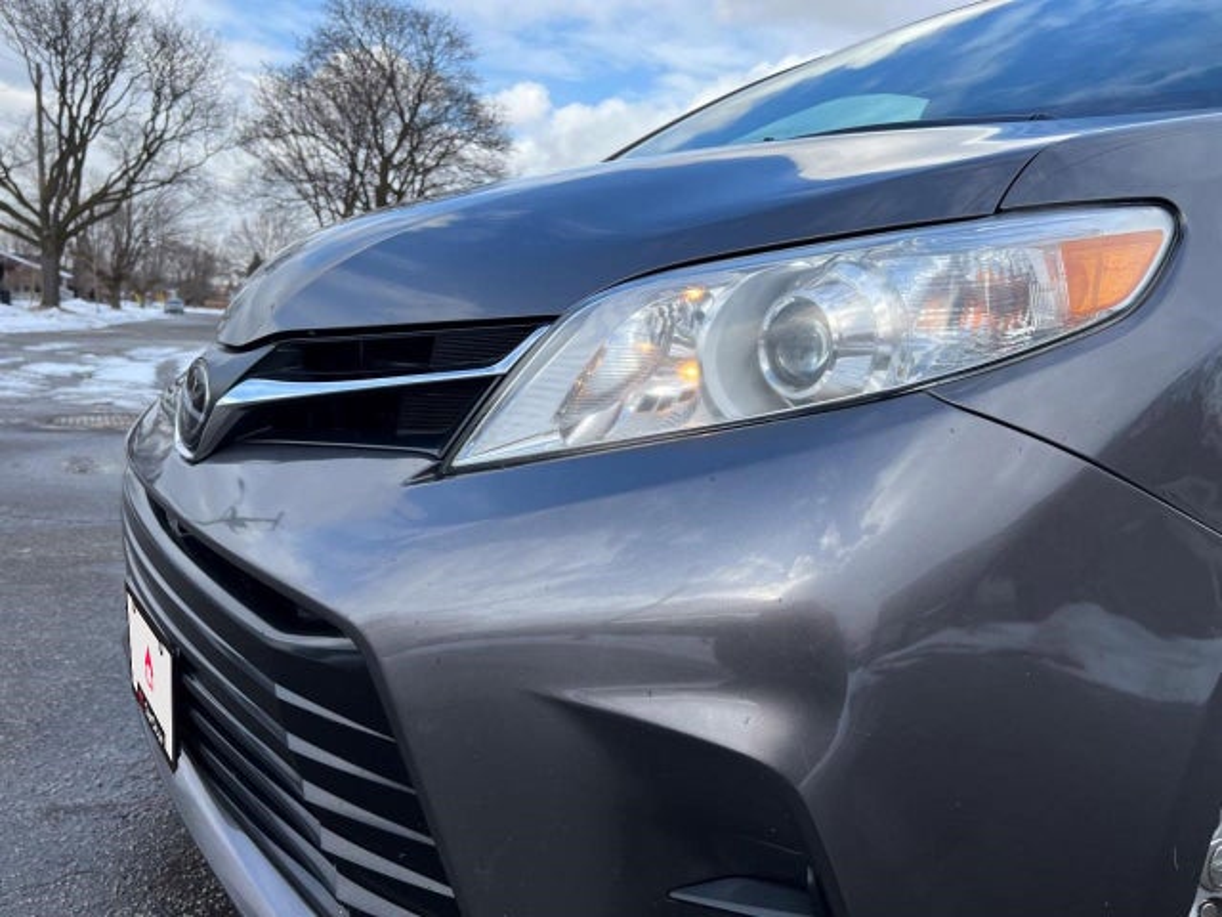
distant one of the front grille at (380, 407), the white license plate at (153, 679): white license plate
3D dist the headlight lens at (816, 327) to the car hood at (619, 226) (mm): 211
